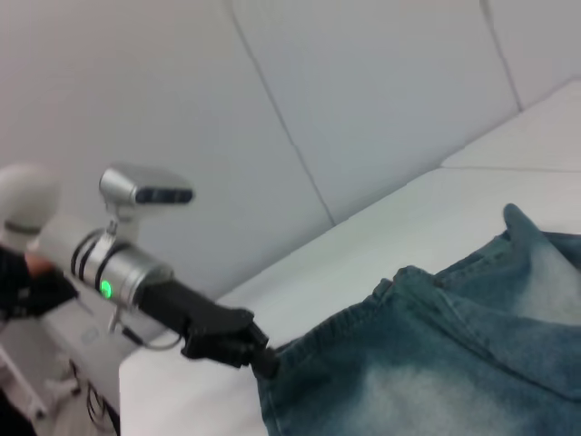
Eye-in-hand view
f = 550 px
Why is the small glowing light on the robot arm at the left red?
It isn't red; it's green.
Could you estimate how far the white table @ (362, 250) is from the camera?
0.744 m
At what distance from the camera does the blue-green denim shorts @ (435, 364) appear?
0.425 m
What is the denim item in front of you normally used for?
Wearing as clothing
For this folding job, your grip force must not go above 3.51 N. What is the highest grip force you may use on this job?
The highest grip force I may use is 3.51 N.
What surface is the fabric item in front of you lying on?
A white table
